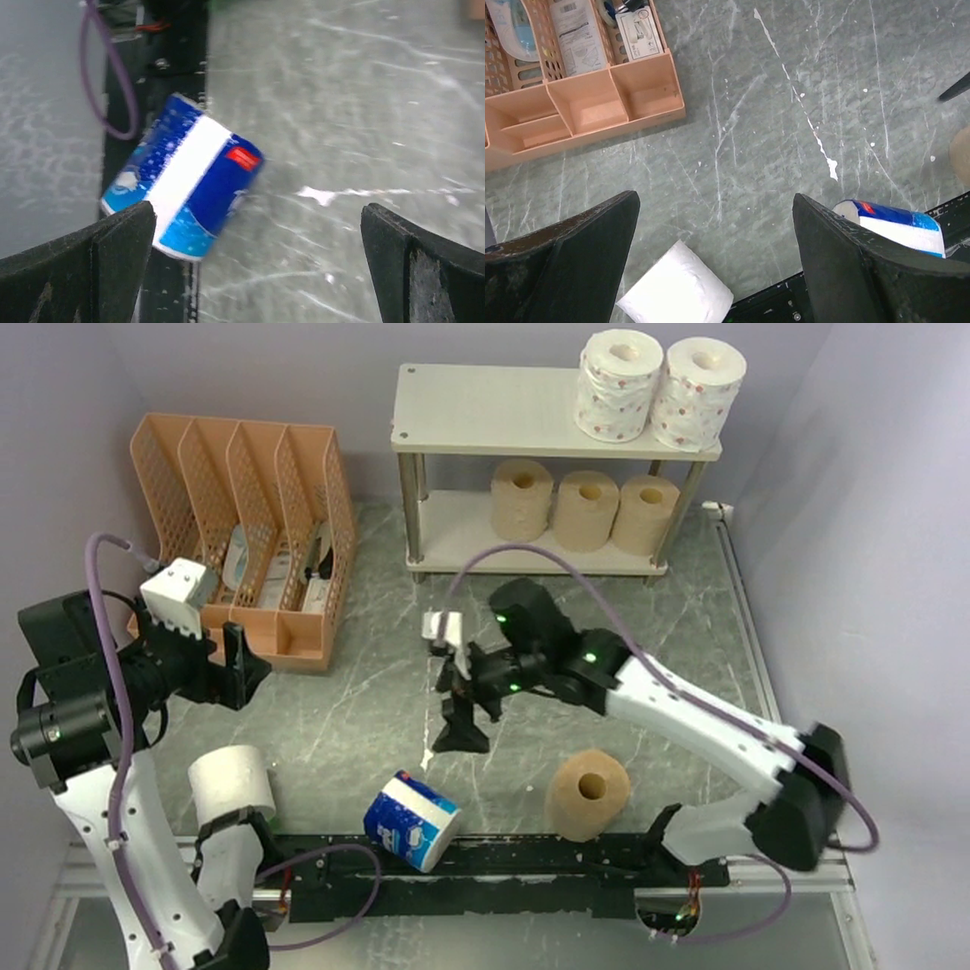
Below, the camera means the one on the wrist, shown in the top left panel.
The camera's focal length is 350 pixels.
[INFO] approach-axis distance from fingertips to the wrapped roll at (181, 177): 8 centimeters
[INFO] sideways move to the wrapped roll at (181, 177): 7 centimeters to the left
